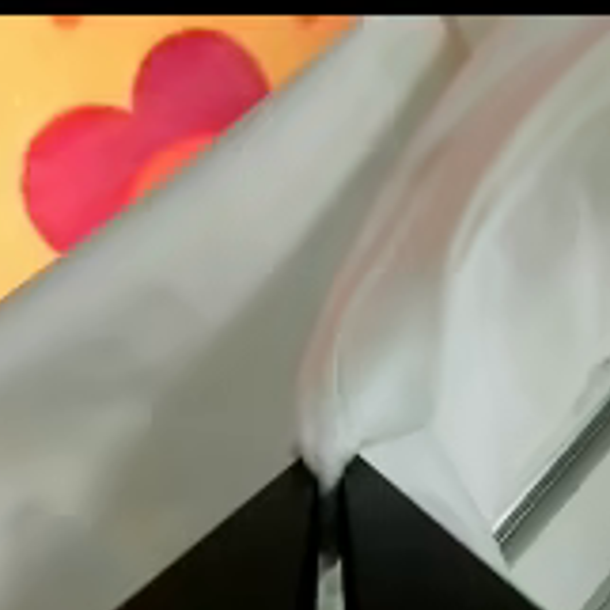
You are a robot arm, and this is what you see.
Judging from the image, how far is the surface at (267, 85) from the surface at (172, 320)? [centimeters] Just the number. 8.3
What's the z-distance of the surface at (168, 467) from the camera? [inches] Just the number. 12.0
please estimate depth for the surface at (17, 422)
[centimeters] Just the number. 27.3
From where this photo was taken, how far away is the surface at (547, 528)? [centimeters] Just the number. 42.4
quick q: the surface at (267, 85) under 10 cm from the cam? No.
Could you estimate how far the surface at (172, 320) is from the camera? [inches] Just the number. 11.7
